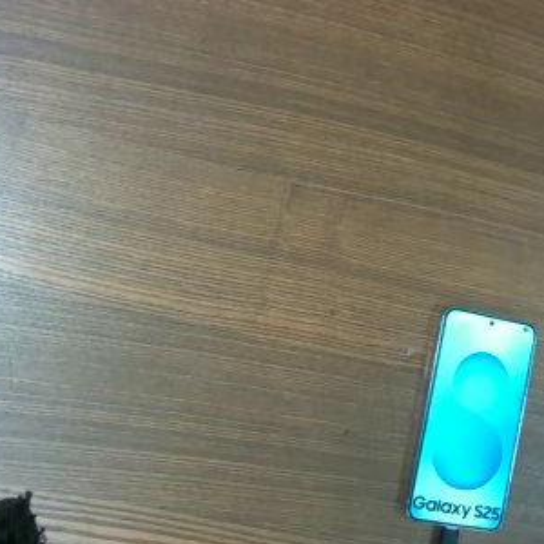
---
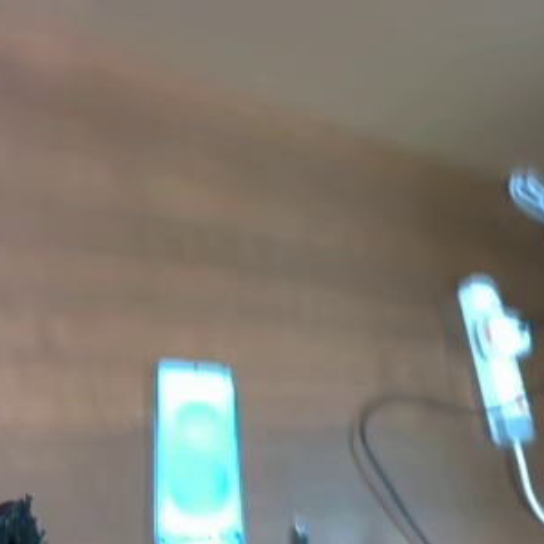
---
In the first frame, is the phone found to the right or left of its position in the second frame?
right
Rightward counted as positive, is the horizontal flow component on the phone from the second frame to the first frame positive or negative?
positive
